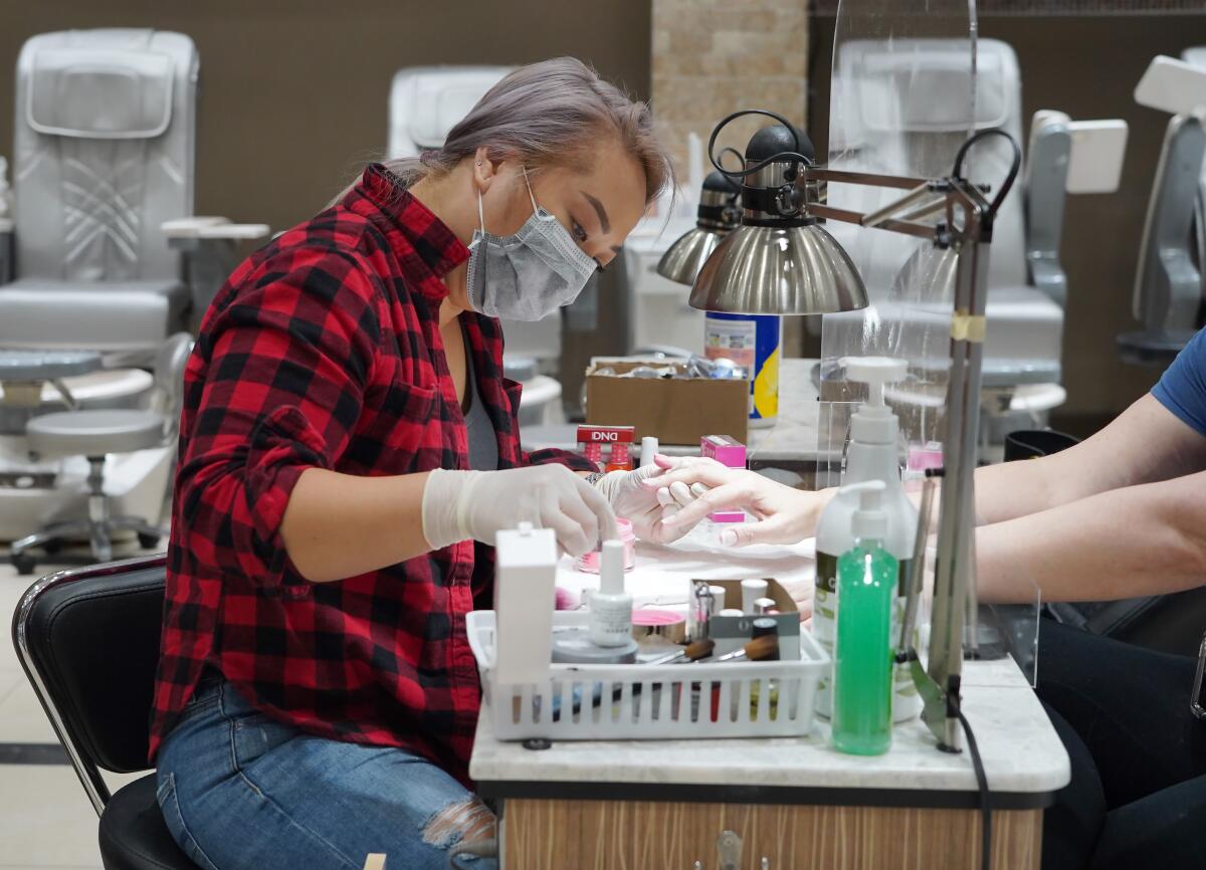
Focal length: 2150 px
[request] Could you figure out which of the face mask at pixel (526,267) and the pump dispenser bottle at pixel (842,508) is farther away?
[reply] The face mask is farther.
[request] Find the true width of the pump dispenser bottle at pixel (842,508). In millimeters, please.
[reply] Around 75 millimeters, I'd say.
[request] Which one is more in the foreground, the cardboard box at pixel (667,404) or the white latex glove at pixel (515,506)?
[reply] Closer: the white latex glove
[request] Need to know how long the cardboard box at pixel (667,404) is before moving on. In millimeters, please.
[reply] It comes to about 214 millimeters.
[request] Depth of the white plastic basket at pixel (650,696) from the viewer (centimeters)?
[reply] I'd estimate 172.3 centimeters.
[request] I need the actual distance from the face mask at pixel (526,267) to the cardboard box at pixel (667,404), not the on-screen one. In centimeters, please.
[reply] approx 69.9 centimeters
